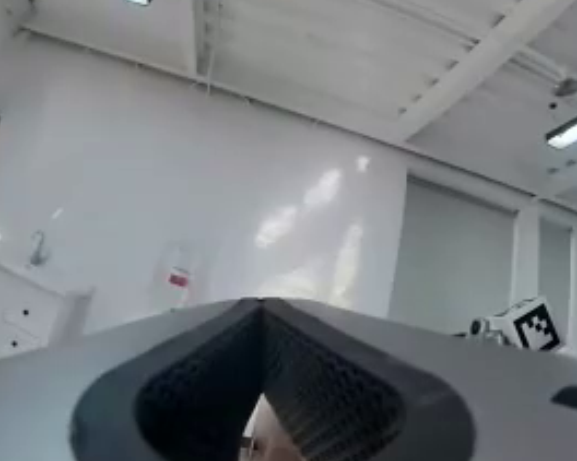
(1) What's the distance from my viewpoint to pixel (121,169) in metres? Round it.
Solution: 2.5 m
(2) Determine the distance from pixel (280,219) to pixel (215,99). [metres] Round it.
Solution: 1.2 m
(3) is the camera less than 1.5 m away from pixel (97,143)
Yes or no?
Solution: No
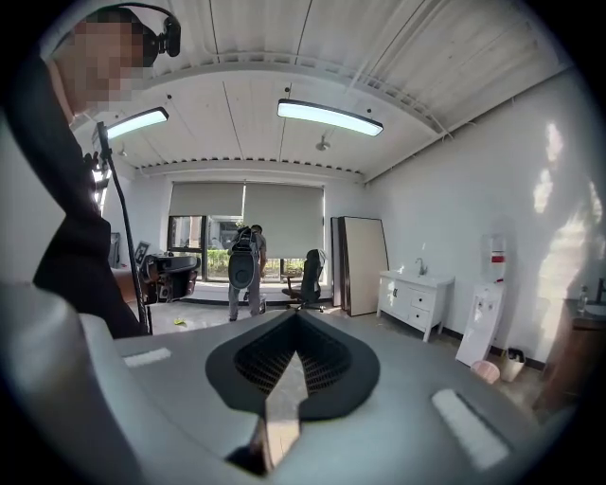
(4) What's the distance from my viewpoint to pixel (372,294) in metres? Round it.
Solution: 2.4 m
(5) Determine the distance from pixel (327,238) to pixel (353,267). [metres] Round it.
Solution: 0.9 m
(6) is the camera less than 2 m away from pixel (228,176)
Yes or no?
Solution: No
